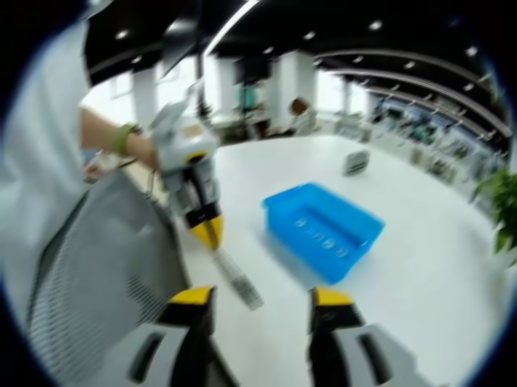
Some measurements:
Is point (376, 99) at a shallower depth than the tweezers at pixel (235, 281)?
no
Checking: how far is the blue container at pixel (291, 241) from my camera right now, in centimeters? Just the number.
24.6
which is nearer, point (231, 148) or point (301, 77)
point (231, 148)
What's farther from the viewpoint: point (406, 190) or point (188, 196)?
point (406, 190)
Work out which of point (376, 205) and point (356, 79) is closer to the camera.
point (376, 205)
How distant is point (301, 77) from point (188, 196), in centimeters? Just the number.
409.1
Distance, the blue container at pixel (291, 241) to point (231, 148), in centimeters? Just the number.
59.9
